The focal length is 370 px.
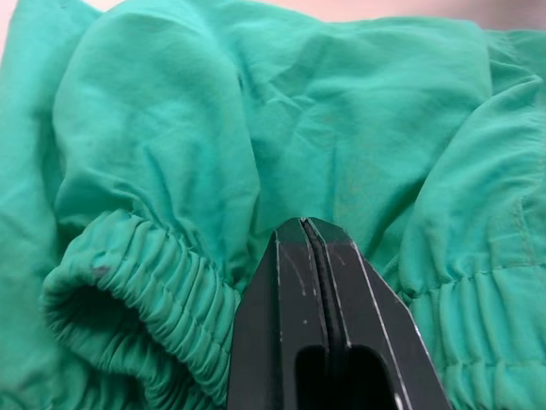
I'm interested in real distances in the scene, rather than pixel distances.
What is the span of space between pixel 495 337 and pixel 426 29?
10.4 cm

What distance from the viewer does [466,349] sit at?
0.07 m

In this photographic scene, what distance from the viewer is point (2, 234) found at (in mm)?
80

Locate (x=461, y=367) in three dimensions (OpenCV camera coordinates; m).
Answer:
(0.034, 0.030, 0.068)

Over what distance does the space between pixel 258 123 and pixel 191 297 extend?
0.187 ft

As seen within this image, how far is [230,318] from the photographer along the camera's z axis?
2.98 inches

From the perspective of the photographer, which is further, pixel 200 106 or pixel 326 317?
pixel 200 106

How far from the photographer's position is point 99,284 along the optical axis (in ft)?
0.21

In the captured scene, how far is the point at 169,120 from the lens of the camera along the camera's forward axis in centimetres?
10.1

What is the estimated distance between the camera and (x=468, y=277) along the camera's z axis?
80 mm

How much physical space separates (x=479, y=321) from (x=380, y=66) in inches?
3.20

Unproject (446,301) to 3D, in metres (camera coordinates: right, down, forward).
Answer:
(0.036, 0.020, 0.077)

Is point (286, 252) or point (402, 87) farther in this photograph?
point (402, 87)

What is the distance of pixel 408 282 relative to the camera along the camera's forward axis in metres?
0.08

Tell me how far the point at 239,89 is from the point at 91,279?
0.222ft

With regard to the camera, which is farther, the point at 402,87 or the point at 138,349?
the point at 402,87

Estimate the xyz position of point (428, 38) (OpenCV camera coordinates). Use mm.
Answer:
(52, -56, 123)

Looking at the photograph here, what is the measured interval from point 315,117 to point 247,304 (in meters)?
0.07

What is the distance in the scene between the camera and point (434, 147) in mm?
105

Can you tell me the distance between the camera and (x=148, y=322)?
6.7 cm
